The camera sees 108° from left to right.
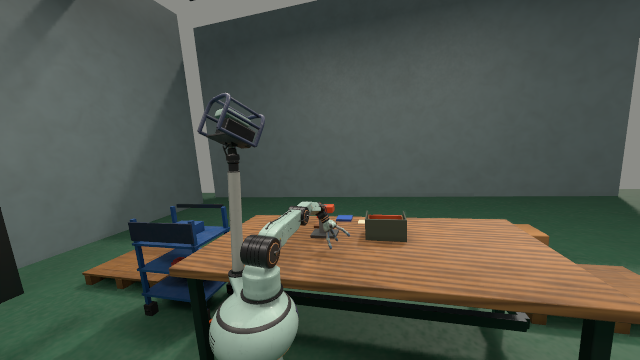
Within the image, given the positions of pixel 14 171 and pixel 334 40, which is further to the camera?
pixel 334 40

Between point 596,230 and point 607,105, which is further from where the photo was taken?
point 607,105

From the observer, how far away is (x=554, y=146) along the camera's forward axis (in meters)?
5.409

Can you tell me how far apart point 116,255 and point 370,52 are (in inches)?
268.28

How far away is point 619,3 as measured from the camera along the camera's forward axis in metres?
4.758

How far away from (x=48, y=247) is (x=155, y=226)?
3.523 metres

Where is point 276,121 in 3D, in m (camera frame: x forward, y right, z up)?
(6.979, -1.296, 1.743)

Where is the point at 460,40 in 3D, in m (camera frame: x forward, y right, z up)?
(5.524, 3.313, 3.289)

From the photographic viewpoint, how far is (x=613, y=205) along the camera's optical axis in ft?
15.300

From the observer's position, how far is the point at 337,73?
632.9cm

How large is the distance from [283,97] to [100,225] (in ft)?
16.775

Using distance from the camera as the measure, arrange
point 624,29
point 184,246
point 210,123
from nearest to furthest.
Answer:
point 184,246 → point 624,29 → point 210,123

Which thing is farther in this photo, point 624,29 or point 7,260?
point 624,29

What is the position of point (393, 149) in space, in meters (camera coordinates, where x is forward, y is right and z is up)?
(6.291, 1.974, 0.819)

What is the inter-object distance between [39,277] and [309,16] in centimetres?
739.5

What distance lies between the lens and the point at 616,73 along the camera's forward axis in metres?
4.942

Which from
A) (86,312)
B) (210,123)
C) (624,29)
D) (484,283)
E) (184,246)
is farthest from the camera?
(210,123)

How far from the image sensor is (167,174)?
6015 mm

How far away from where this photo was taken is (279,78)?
6.744 meters

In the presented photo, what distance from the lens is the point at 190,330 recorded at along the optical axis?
2089 mm

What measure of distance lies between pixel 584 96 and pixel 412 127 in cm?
355.3

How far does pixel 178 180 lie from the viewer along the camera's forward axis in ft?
20.791

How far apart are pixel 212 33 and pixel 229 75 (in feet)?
4.313
